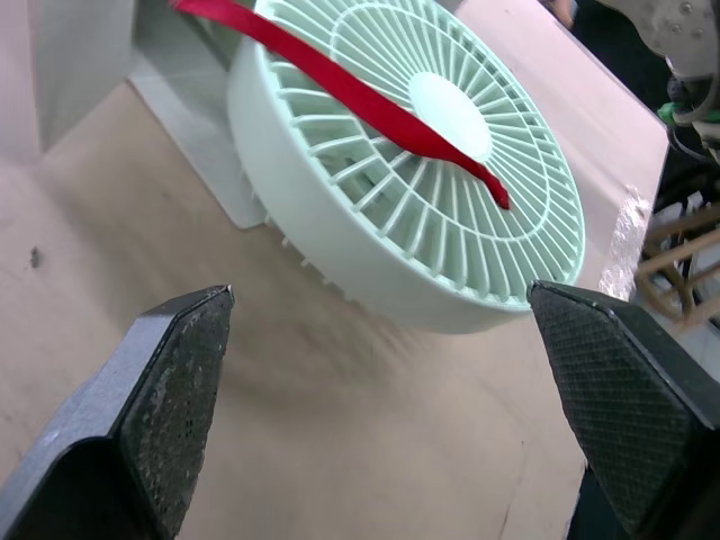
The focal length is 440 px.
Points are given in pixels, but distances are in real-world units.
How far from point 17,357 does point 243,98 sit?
0.319 feet

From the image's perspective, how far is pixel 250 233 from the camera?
0.186m

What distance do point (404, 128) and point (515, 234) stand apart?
0.172ft

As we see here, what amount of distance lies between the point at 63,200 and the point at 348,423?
12.9 centimetres

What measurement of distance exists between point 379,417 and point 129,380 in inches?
4.90

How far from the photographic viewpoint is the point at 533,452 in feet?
0.653

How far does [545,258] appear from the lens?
15.0 cm

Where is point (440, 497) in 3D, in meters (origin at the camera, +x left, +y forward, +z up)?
(-0.031, 0.165, -0.086)

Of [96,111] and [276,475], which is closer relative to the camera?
[276,475]

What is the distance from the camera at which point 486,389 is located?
0.671 feet

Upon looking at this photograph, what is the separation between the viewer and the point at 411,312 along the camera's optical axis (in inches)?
4.62

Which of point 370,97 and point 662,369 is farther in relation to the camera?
point 370,97

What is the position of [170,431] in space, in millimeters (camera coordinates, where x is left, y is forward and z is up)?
(29, 67, -25)

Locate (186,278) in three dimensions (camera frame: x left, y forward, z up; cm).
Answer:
(6.3, 16.1, -0.3)

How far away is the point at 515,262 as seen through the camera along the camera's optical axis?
0.137m

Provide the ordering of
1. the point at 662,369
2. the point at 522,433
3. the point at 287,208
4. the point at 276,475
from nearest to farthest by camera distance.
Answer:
1. the point at 662,369
2. the point at 287,208
3. the point at 276,475
4. the point at 522,433

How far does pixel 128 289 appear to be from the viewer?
149mm

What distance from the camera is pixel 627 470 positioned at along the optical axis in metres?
0.067

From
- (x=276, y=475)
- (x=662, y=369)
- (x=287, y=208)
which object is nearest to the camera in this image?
(x=662, y=369)

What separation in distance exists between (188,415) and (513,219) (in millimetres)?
117

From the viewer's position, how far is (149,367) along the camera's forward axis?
0.063m

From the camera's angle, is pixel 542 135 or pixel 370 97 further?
pixel 542 135
